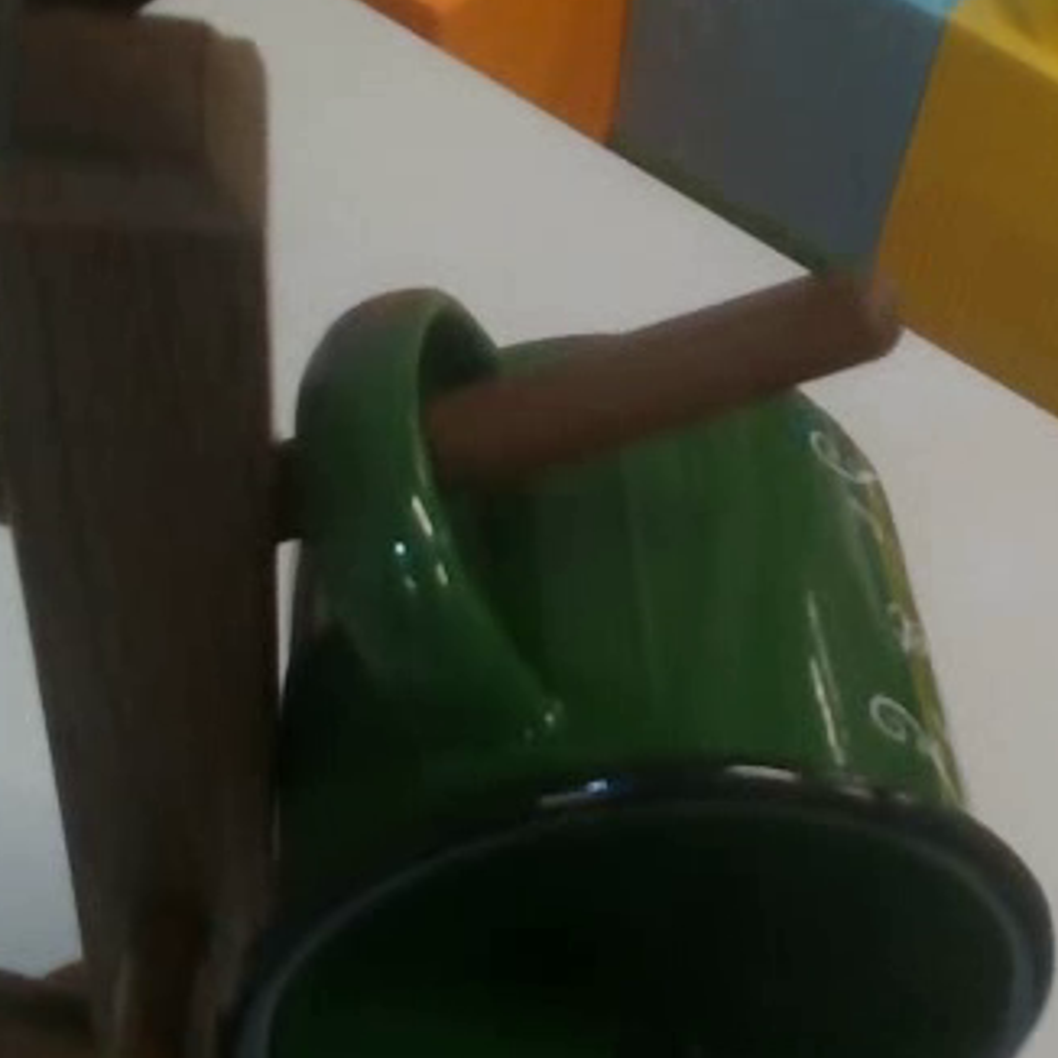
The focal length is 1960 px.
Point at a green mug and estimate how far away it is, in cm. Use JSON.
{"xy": [621, 767], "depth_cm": 18.3}
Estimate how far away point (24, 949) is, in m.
0.44
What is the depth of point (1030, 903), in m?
0.21
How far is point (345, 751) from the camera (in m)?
0.20
